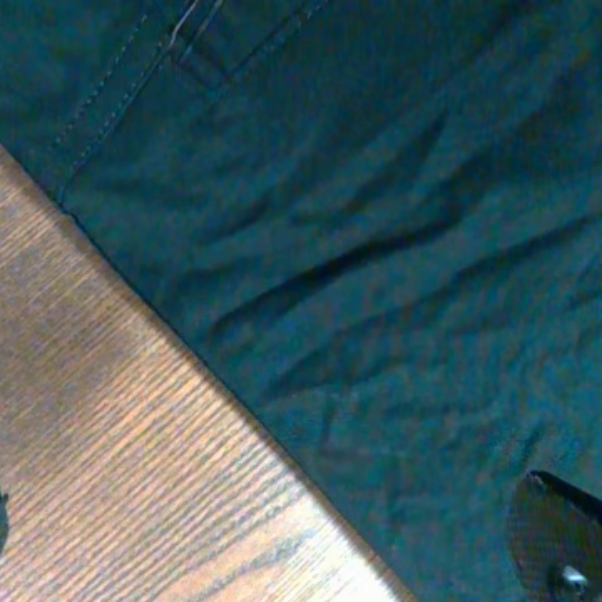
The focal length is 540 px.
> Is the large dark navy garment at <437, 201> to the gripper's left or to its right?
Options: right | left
right
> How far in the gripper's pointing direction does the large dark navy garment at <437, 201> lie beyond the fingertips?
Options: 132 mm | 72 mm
132 mm
